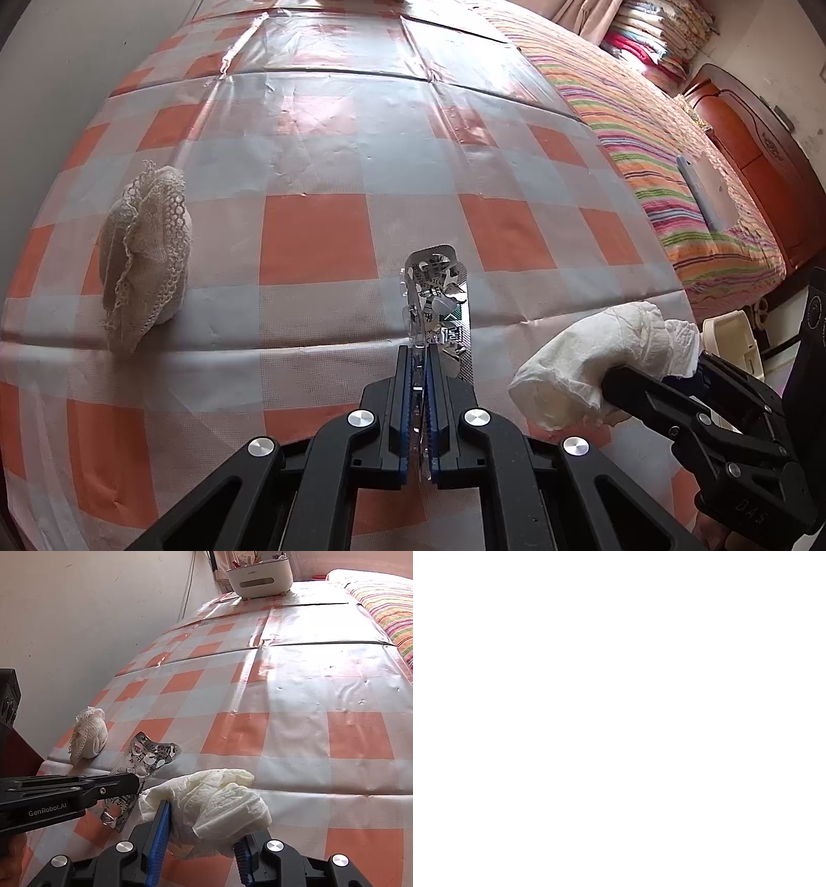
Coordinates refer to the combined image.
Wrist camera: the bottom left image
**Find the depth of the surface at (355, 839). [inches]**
The depth is 3.8 in.

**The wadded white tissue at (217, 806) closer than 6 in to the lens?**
yes

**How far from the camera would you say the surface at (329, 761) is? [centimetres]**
Somewhere near 14.7 cm.

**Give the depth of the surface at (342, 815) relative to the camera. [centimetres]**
Around 11.2 cm.

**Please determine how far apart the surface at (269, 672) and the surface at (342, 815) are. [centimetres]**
Roughly 19.5 cm.

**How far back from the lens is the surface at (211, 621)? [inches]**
It's roughly 22.1 in from the lens.

